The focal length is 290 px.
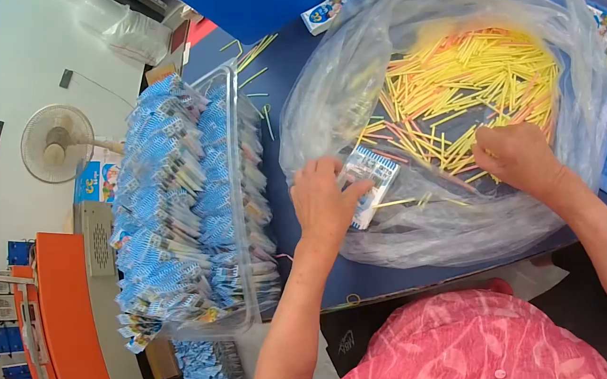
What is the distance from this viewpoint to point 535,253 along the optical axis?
0.29 m

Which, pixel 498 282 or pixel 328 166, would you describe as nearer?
pixel 328 166

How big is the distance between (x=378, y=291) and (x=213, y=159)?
344 mm

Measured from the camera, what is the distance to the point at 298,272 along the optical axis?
1.133ft

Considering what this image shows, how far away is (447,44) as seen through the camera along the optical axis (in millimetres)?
390

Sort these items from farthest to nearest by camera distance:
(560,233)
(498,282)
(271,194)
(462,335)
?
1. (498,282)
2. (271,194)
3. (560,233)
4. (462,335)

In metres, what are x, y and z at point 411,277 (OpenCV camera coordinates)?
(0.149, 0.122, 0.373)

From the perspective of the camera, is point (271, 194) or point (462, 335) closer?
point (462, 335)

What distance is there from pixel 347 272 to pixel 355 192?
131mm

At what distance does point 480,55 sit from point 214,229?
0.50 m

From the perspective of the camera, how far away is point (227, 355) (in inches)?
45.82

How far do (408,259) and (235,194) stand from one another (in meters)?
0.25

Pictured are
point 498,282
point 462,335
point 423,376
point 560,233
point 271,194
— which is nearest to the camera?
point 423,376

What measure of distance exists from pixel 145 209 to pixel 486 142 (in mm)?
517

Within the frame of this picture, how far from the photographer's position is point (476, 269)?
33.0 cm

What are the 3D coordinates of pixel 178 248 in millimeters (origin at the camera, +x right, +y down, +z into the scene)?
(-205, 87, 433)

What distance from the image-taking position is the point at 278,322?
0.33 m

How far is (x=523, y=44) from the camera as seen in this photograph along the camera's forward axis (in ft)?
1.07

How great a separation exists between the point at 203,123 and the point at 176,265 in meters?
0.26

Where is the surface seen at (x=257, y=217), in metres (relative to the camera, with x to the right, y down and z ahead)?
(-0.078, 0.046, 0.487)

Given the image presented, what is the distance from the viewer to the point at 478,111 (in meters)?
0.37

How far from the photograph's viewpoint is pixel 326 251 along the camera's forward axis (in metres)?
0.34

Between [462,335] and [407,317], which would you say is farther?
[407,317]
